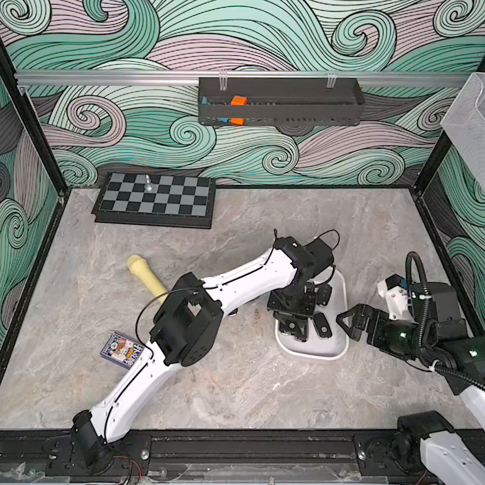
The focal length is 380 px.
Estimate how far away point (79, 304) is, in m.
0.97
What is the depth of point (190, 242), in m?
1.09
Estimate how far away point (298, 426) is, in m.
0.79
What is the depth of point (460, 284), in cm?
106.2
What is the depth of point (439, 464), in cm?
60.1
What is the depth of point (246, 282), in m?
0.62
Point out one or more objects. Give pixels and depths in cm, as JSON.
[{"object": "black grey chessboard", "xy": [125, 197], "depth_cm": 115.5}]
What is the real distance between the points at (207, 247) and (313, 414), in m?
0.50
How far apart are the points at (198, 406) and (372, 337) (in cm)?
39.9
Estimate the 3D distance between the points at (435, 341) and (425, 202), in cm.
82.1
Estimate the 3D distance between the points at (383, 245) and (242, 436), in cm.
64.7
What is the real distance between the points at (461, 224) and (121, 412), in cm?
100.5
